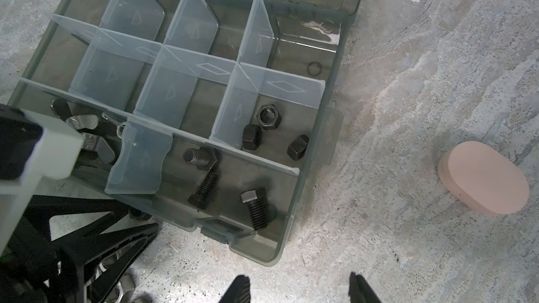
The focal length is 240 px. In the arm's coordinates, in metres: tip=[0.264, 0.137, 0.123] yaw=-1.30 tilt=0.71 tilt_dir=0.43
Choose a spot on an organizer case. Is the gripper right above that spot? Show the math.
Organizer case: at (284, 226)
Going straight down, the gripper lands at: (313, 246)
Gap right in the picture ≈ -0.017 m
Gap up in the picture ≈ 0.018 m
Picture right, in the arm's axes = (cos(yaw), sin(yaw)) = (cos(-1.30), sin(-1.30)) = (0.267, -0.964)
Picture up, in the arm's axes = (-sin(yaw), cos(yaw)) = (0.964, 0.267)
Move = gap right × picture right + gap up × picture up = -0.017 × (0.267, -0.964) + 0.018 × (0.964, 0.267) = (0.013, 0.021) m
Goal = tip + move = (0.264, 0.137) + (0.013, 0.021) = (0.277, 0.158) m
Length of the move = √(0.013² + 0.021²) = 0.025 m
Lined up (within 0.02 m)? 0.025 ≥ 0.02, so no
